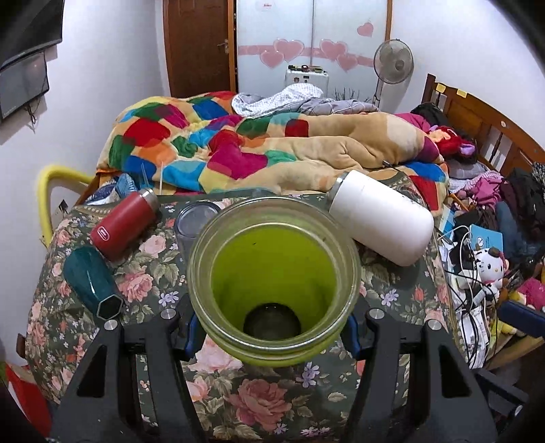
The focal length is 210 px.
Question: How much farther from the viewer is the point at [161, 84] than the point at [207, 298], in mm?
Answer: 1952 millimeters

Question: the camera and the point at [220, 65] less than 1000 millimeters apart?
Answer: no

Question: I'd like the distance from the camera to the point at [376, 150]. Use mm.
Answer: 567 millimeters

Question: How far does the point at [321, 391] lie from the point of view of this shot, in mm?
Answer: 156 millimeters

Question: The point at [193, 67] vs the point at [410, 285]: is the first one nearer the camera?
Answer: no

